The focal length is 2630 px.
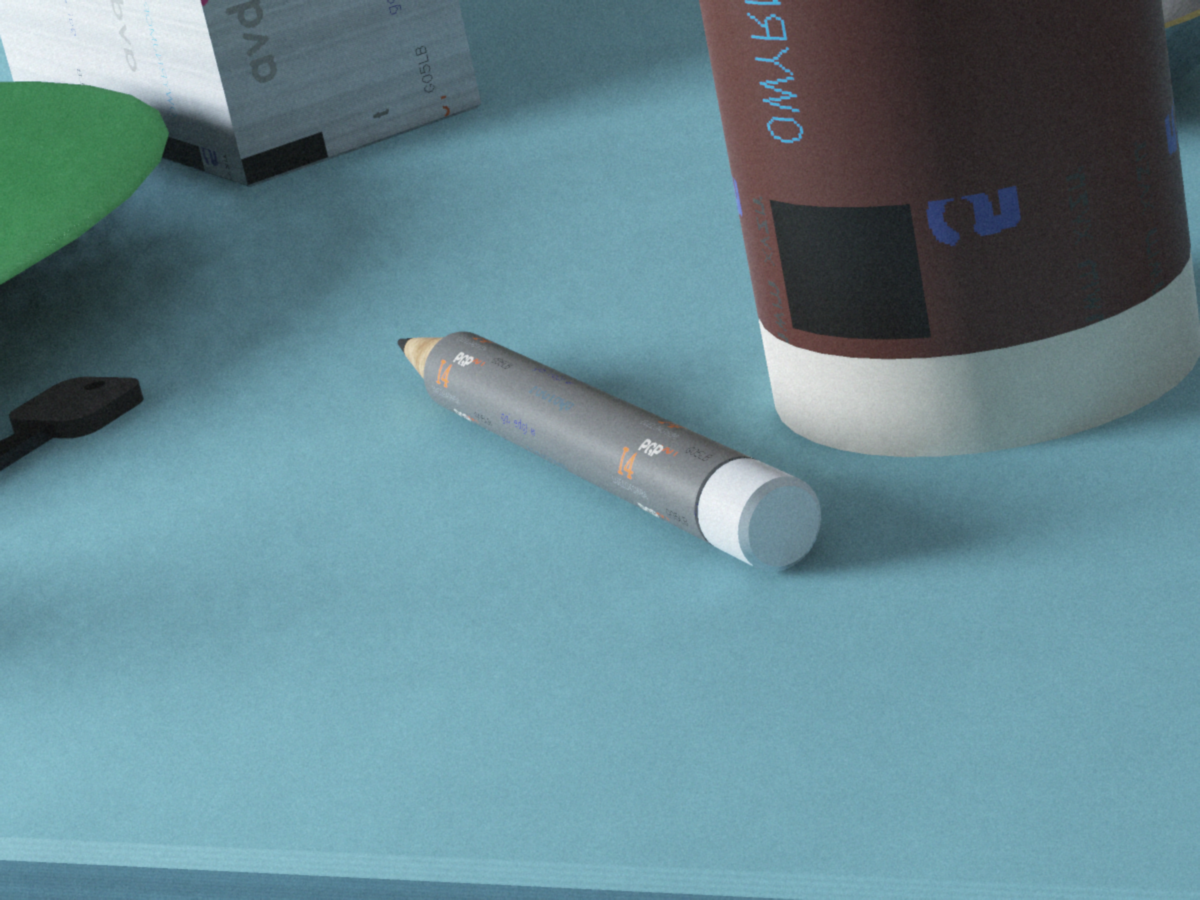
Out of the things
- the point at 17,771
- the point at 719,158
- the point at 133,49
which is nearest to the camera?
the point at 17,771

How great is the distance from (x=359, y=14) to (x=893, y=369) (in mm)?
254

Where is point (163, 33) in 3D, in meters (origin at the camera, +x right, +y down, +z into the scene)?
(-0.098, -0.094, 0.593)

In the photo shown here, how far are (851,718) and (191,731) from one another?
3.44 inches

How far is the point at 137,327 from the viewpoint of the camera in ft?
1.65

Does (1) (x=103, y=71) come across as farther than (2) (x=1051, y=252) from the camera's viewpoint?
Yes

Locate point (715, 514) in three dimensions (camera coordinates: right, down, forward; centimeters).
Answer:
(1.5, 0.8, 34.6)

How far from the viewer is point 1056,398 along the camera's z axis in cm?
36.6

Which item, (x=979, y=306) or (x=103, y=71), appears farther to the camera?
(x=103, y=71)

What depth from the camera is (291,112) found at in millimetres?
584

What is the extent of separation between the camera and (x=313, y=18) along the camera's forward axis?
0.58 meters

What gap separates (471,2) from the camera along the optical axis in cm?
72.0

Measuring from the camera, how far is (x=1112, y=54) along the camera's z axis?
35.5cm

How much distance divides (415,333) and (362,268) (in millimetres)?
47

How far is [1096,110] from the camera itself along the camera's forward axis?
35.6cm

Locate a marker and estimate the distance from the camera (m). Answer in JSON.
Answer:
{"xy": [623, 449], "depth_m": 0.367}

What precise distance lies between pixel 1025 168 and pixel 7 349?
23.0 cm

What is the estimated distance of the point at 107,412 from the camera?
17.88 inches
